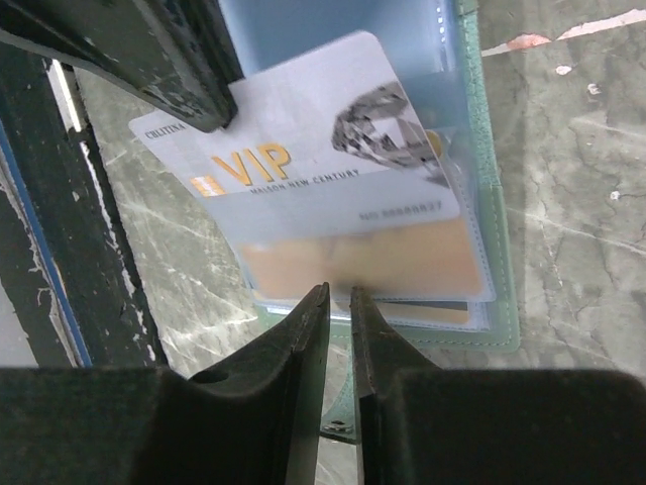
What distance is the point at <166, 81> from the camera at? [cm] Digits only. 9.6
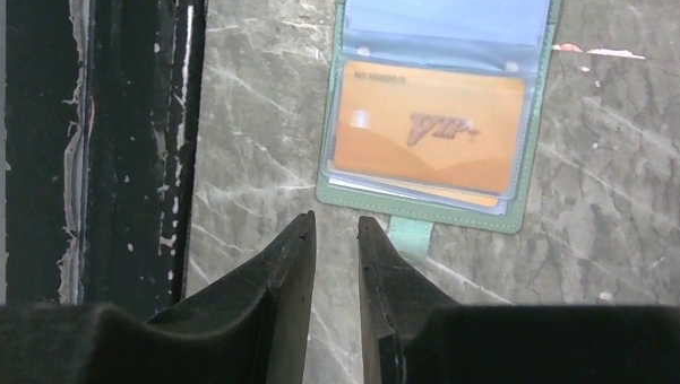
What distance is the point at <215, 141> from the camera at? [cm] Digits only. 27.3
